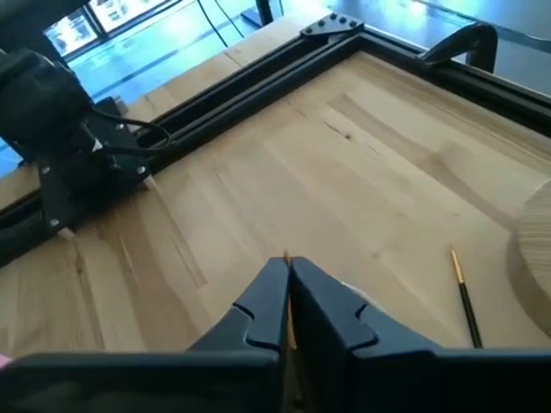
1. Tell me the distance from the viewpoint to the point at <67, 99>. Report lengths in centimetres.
33.5 centimetres.
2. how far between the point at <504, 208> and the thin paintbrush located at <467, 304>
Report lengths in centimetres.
Looks like 8.9 centimetres.
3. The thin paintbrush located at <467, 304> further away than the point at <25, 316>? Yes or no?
no
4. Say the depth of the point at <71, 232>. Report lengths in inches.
Close to 15.4 inches.
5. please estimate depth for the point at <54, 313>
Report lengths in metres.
The depth is 0.336 metres.
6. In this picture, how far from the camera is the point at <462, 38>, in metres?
That's 0.380 metres.
